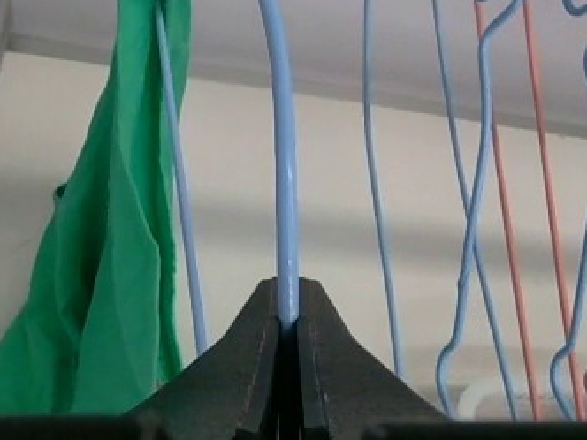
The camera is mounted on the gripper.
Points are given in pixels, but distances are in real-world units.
distance from the spot at (550, 152) to the spot at (421, 198) ... 20.4 centimeters
the spot at (550, 152) distance from viewpoint ... 84.6 centimeters
the spot at (421, 198) camera distance ... 75.9 centimeters
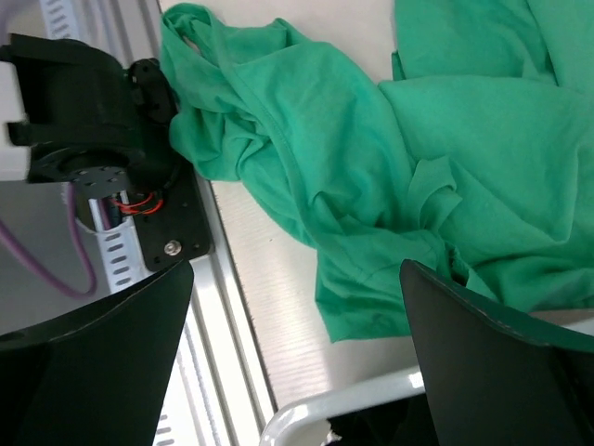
distance from the spot at (461, 38) to the spot at (196, 377) ... 35.5 centimeters
the spot at (288, 52) distance from viewpoint ... 27.5 centimeters
the spot at (461, 38) camera distance ... 26.6 centimeters
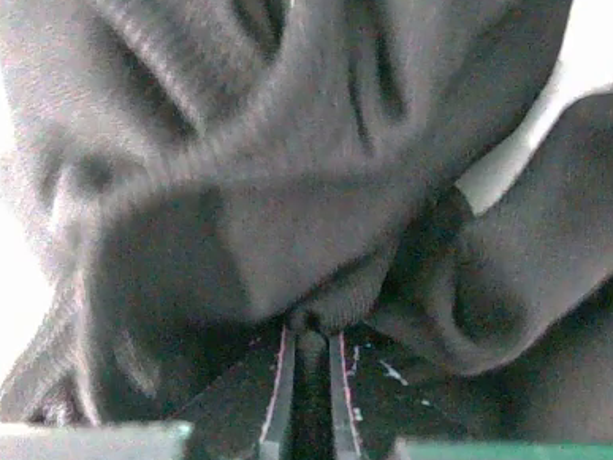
distance from the spot at (322, 402) to the spot at (514, 203) ... 5.8 centimeters
the spot at (296, 360) distance from viewpoint ... 10.7 centimeters
the spot at (514, 203) camera distance ... 12.9 centimeters
